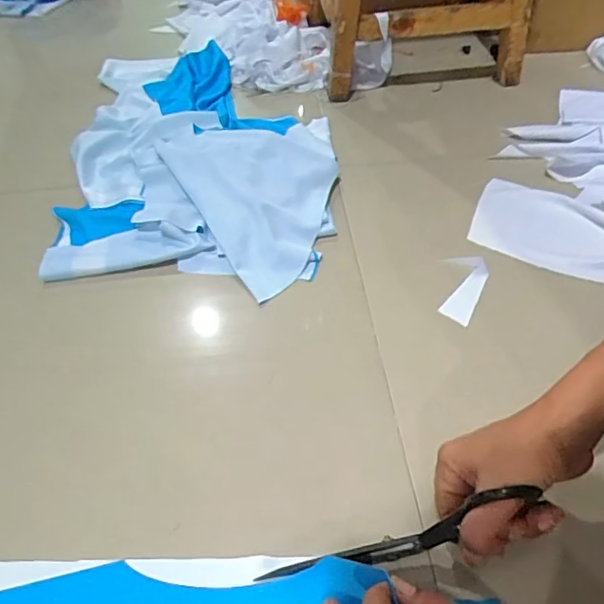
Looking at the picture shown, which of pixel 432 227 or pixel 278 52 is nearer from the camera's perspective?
pixel 432 227

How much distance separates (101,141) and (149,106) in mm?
110

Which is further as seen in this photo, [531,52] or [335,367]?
[531,52]

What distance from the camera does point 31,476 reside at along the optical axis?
0.482 meters

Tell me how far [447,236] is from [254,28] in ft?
1.872

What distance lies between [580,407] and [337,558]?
0.668 feet

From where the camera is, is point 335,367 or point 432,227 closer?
point 335,367

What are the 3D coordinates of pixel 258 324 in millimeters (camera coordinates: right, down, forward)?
(-47, 24, 584)

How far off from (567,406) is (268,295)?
33.1cm

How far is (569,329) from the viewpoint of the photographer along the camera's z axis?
56.8 cm

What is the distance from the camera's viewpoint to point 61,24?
1168 mm

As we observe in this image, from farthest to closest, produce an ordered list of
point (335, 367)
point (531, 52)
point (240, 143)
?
1. point (531, 52)
2. point (240, 143)
3. point (335, 367)

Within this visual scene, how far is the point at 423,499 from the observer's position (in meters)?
0.452

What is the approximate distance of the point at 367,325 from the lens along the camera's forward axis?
0.581m

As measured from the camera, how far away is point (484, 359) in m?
0.550

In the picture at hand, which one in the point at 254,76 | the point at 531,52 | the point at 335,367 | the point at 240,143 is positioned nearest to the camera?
the point at 335,367

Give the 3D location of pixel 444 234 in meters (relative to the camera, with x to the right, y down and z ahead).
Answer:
(0.186, -0.088, 0.693)

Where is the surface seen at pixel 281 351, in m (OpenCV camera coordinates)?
(-0.022, 0.053, 0.567)

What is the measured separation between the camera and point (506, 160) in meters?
0.768

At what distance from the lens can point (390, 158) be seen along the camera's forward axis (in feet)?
2.588

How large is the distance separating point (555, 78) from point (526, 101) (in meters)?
0.081

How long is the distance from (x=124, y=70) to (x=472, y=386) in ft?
2.602

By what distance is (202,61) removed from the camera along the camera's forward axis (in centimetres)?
90.4
